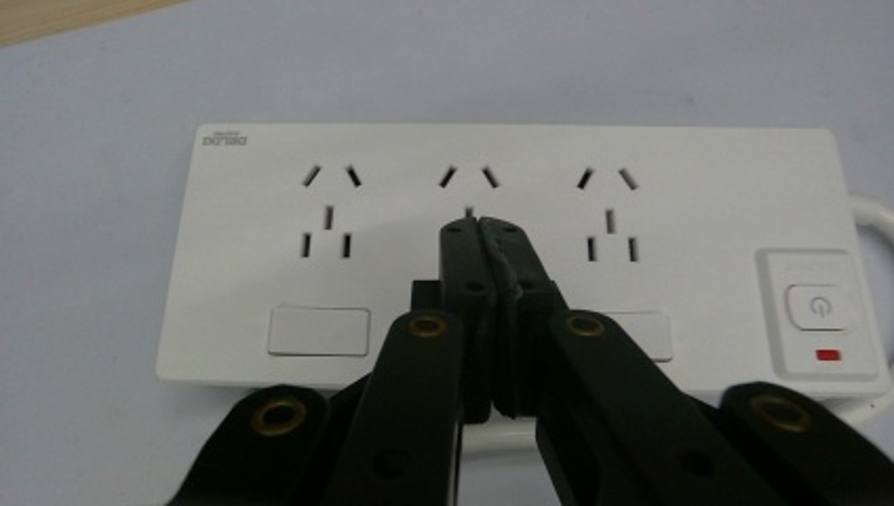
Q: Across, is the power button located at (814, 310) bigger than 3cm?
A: nope
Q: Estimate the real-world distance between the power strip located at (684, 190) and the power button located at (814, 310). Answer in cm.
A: around 5.0cm
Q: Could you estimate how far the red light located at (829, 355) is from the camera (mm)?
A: around 129mm
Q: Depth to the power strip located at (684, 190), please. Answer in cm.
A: around 14.4cm
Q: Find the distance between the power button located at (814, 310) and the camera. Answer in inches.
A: around 5.2in
